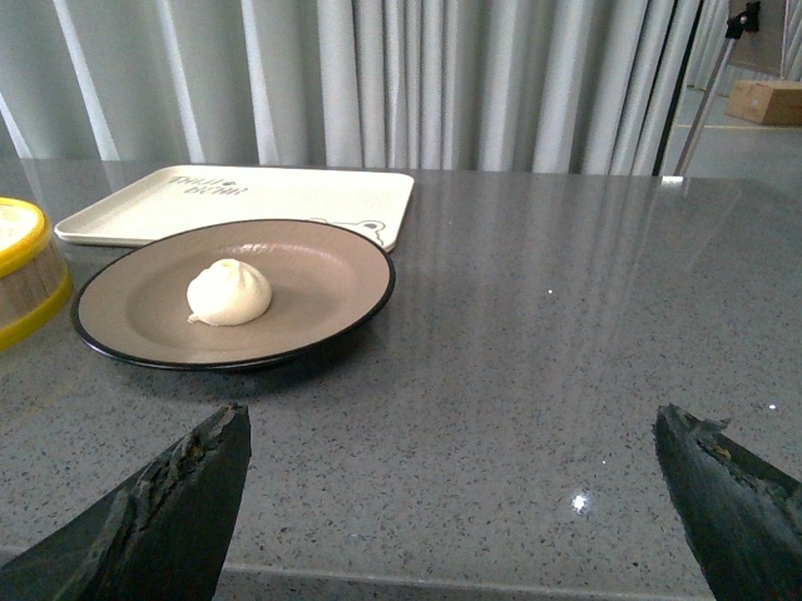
How far to the side of the end effector does the plate at pixel (332, 278) lie? Round it.
The TCP must translate sideways to align with the plate at pixel (332, 278), by 7 centimetres left.
How far is the plate at pixel (332, 278) beyond where the jaws currently end, along the gripper axis? Round it.
Depth-wise, along the approach, the plate at pixel (332, 278) lies in front of the fingers by 29 centimetres.
